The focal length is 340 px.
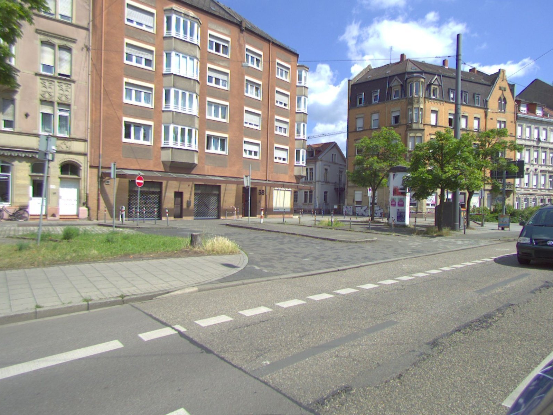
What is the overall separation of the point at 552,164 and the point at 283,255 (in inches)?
2356

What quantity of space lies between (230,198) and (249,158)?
4.07 meters

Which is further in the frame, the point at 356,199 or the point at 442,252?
the point at 356,199

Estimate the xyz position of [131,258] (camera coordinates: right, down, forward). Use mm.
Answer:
(-3597, 1210, 8503)

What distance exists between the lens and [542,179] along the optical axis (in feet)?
171

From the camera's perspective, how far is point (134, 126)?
27.1m

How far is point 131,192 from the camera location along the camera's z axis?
91.6 ft

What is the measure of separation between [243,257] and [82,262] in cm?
409

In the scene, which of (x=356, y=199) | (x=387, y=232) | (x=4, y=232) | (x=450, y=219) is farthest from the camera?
(x=356, y=199)

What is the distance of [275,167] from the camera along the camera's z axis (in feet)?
110

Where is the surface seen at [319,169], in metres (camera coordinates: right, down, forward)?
(6.71, -5.65, 53.36)

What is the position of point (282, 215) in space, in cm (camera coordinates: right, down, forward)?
(60, 79, 3462)

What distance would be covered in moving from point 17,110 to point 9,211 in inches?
230

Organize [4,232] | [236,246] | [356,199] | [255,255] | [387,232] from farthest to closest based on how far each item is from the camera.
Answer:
[356,199] > [387,232] > [4,232] > [236,246] > [255,255]

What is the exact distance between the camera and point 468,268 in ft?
29.5

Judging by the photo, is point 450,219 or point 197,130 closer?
point 450,219

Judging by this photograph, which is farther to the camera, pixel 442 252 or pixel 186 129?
pixel 186 129

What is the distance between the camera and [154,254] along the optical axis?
9.25 m

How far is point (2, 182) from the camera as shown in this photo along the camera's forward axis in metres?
24.3

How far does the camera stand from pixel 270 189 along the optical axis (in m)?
33.3

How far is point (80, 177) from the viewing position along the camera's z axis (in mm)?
22422

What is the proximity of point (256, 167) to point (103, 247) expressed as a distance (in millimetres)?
22633

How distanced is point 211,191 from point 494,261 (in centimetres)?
2241
